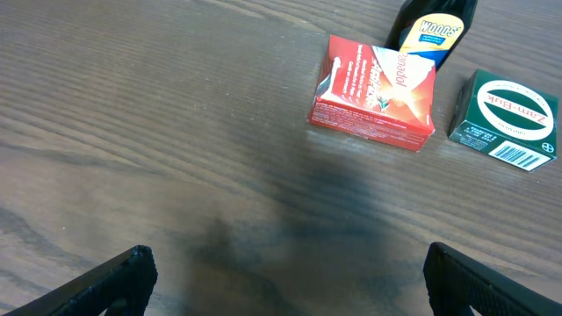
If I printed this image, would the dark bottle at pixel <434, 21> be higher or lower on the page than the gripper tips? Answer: In the image, the dark bottle at pixel <434, 21> appears higher than the gripper tips.
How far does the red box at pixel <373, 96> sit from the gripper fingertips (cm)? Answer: About 14.5 cm from the red box at pixel <373, 96>.
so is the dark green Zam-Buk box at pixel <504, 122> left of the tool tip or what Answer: Nope
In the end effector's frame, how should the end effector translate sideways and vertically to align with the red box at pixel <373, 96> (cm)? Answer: The sideways and vertical offset from the gripper's axis to the red box at pixel <373, 96> is 6.4 cm right and 2.4 cm up.
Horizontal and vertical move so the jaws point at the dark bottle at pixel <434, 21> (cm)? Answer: 10.8 cm right and 7.1 cm up, roughly.
